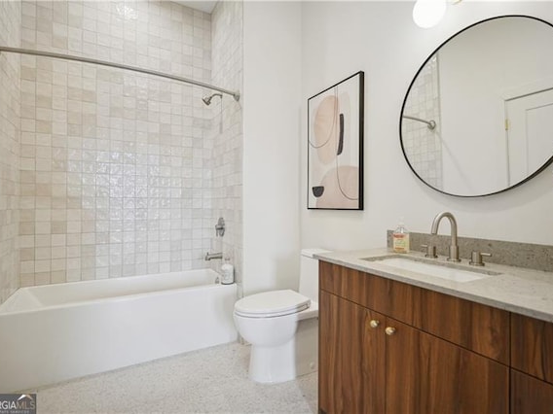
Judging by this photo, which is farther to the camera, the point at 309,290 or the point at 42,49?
the point at 42,49

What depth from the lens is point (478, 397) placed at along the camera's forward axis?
78 centimetres

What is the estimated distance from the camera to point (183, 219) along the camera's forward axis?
2890mm

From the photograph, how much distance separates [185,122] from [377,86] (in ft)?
6.19

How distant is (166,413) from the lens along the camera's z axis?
5.00 feet

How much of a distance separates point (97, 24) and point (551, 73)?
10.5 feet

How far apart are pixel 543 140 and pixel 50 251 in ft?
10.4

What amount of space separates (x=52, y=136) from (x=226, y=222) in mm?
1545

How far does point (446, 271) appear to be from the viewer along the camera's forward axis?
3.95 ft

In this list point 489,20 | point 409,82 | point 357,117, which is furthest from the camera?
point 357,117

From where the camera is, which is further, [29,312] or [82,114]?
[82,114]

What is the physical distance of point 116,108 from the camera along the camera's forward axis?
2.63 meters

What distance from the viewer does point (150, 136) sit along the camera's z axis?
2760 millimetres

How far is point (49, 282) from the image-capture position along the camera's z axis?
2409 millimetres

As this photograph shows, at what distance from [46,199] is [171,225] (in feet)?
3.19

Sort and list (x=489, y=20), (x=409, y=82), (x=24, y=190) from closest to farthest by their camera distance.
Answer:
(x=489, y=20) < (x=409, y=82) < (x=24, y=190)

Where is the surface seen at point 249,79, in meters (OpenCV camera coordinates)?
(-0.21, -1.02, 2.34)

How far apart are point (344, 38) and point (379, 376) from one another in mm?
2078

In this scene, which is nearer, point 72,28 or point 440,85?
point 440,85

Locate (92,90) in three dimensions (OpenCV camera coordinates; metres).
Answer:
(-1.56, -0.99, 2.56)

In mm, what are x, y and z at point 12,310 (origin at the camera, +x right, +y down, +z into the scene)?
(-1582, 622, 1815)

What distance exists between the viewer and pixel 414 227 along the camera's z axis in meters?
1.56

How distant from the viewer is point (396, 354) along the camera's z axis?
1.02 metres
